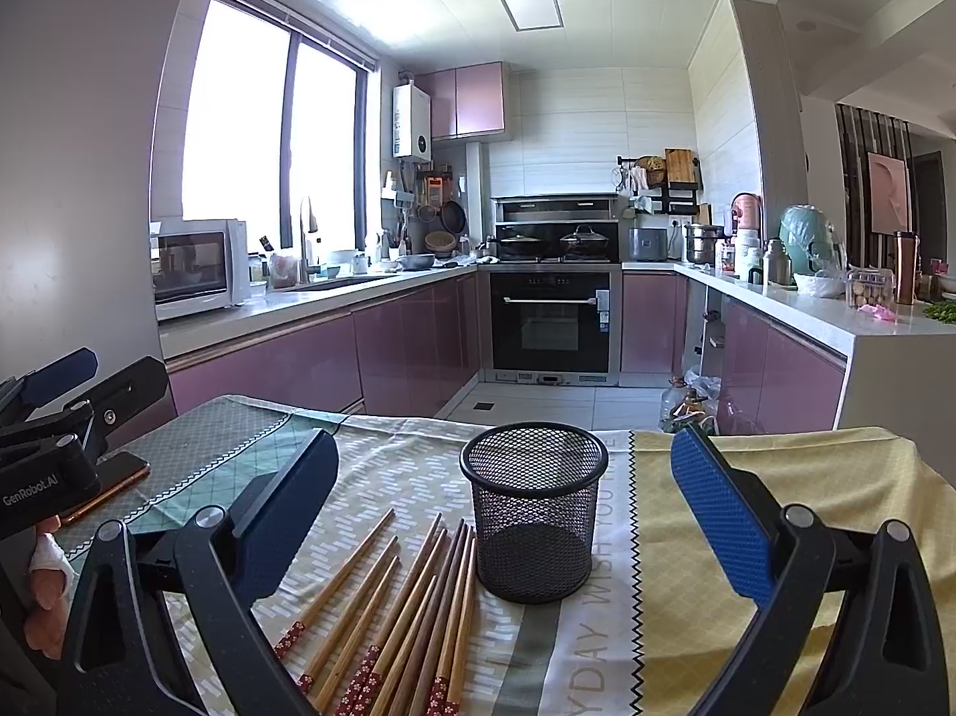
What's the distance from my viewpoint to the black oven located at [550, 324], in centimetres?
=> 251.8 centimetres
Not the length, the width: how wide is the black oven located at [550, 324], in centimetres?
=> 79.3 centimetres
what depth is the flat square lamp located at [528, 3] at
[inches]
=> 68.8 inches
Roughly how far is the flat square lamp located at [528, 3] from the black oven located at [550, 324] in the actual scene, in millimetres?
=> 1917 millimetres
